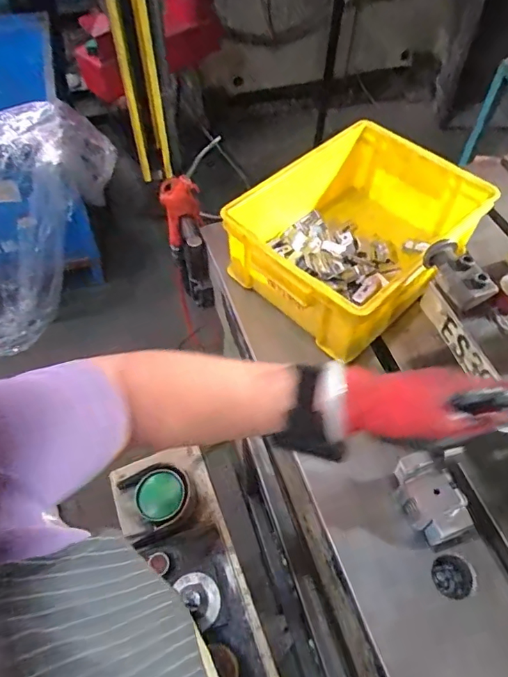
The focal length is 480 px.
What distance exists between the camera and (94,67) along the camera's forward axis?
5.706ft

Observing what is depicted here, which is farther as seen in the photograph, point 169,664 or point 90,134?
point 90,134

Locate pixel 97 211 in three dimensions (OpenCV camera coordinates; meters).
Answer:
(-0.612, -0.495, 1.870)

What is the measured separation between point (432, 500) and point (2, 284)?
5.918 ft

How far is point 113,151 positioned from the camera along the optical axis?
1.88 meters

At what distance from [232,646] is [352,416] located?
413mm

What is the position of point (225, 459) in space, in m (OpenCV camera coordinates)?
(-0.081, 0.350, 1.382)

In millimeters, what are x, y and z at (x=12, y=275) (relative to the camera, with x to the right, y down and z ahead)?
(-1028, -269, 2045)

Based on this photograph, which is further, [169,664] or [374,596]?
[374,596]

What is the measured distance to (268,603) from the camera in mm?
1276

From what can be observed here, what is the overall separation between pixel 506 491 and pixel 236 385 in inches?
16.58

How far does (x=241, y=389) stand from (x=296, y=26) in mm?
2618

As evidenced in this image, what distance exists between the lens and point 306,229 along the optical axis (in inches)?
31.56

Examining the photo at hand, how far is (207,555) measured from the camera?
64.8 centimetres

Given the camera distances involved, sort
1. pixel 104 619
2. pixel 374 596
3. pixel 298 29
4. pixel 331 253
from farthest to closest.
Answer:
1. pixel 298 29
2. pixel 331 253
3. pixel 374 596
4. pixel 104 619

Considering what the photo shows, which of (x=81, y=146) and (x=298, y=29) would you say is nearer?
(x=81, y=146)

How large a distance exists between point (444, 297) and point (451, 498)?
23.3 centimetres

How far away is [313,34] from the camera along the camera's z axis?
2495 mm

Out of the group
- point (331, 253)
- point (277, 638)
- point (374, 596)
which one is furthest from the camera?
point (277, 638)

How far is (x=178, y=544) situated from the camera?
662 mm

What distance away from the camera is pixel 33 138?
59.37 inches

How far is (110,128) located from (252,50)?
34.30 inches

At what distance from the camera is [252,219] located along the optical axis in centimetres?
72.5
